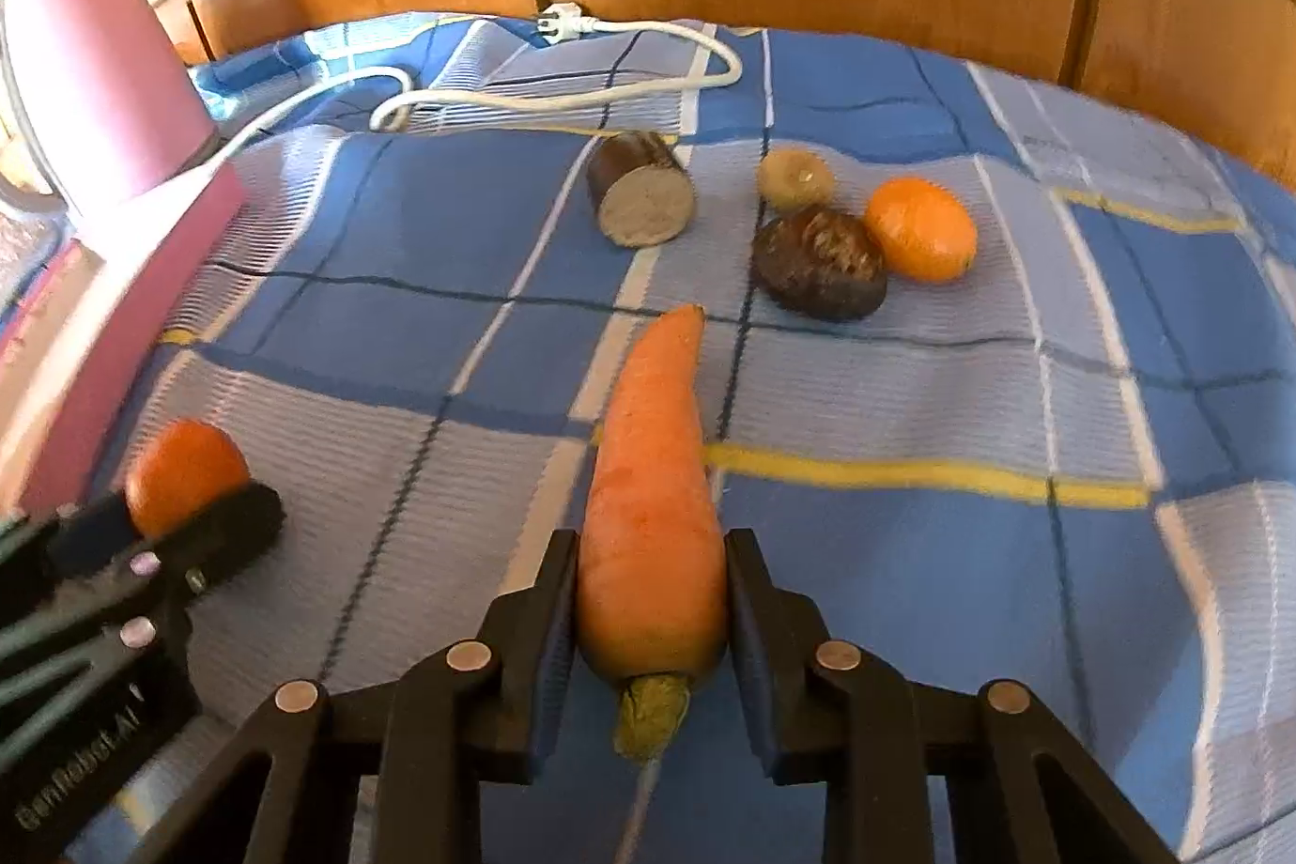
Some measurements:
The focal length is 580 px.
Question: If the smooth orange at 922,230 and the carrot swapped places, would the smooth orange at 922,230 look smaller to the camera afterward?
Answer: No

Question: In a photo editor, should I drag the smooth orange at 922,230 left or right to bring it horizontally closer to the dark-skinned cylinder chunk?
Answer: Left

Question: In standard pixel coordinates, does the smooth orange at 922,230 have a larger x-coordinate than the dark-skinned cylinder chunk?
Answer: Yes

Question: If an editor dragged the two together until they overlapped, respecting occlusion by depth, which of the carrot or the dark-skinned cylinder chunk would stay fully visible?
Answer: The carrot

